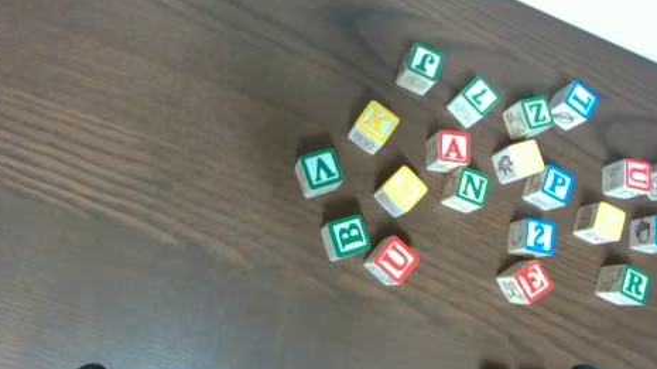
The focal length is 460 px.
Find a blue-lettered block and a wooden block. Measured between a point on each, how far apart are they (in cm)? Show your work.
Blue-lettered block: at (547, 187), depth ≈ 42.0 cm
Wooden block: at (377, 122), depth ≈ 39.5 cm
Offset across the image ≈ 16.7 cm
Depth offset = 42.0 - 39.5 = 2.5 cm
Total distance = √(offset across the image² + depth offset²) = √(16.7² + 2.5²) = 16.9 cm
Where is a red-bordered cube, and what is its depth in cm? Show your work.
Position in the image: (393, 259)
Edges: (377, 278), (406, 245)
Span in the image = √((406 - 377)² + (278 - 245)²) = 44 px
Real span ≈ 3.7 cm
Distance = focal length · real span / span in the image = 460 · 3.7 / 44 = 38.7 cm
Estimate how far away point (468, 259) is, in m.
0.43
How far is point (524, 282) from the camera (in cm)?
40.2
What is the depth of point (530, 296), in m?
0.40
